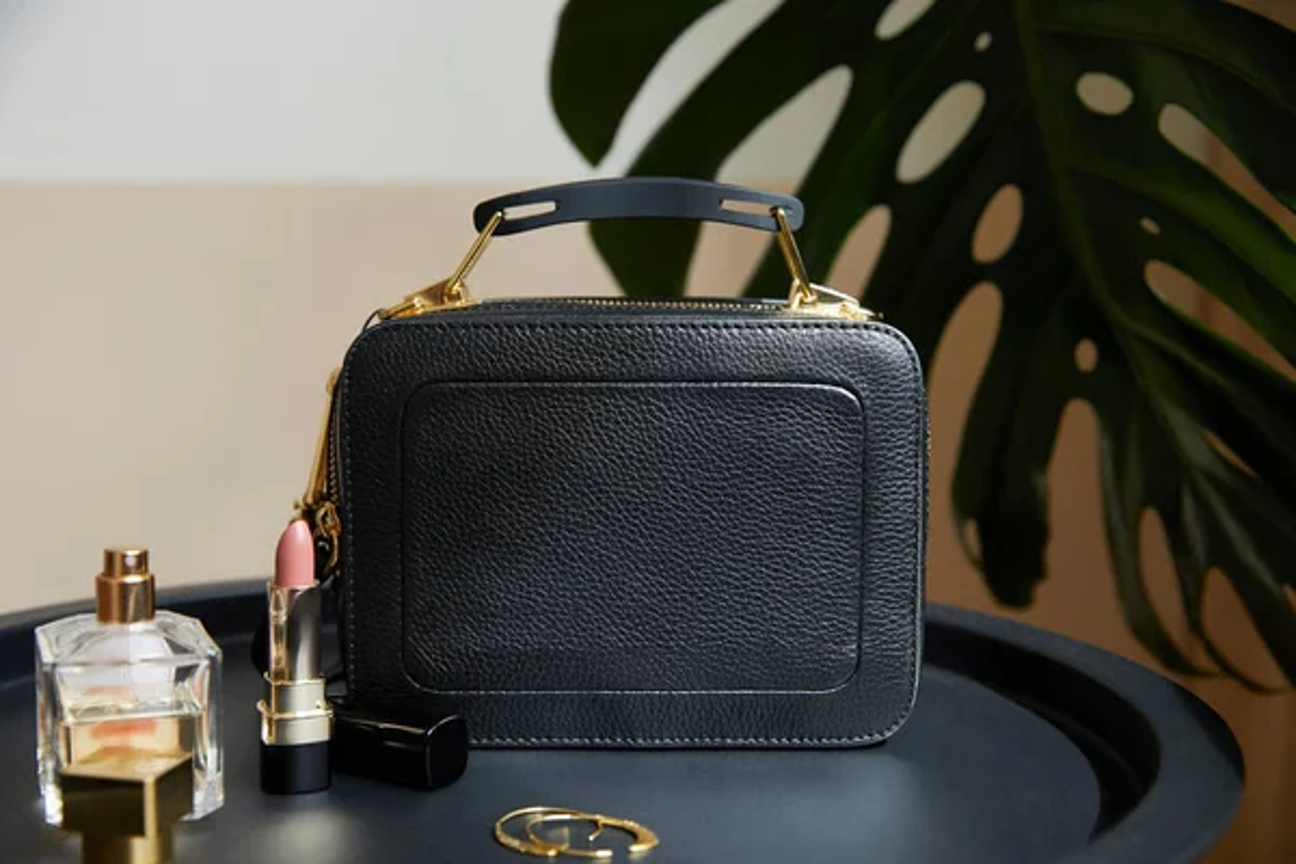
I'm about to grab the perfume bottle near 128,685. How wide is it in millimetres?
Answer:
I'd put it at 60 mm.
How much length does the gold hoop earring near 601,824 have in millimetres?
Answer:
It's about 42 mm long.
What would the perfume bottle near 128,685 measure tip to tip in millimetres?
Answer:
It's about 90 mm long.
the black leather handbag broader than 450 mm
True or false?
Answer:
False
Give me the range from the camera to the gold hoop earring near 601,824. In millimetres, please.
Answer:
697 mm.
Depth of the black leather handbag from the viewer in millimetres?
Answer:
The black leather handbag sits about 761 mm away.
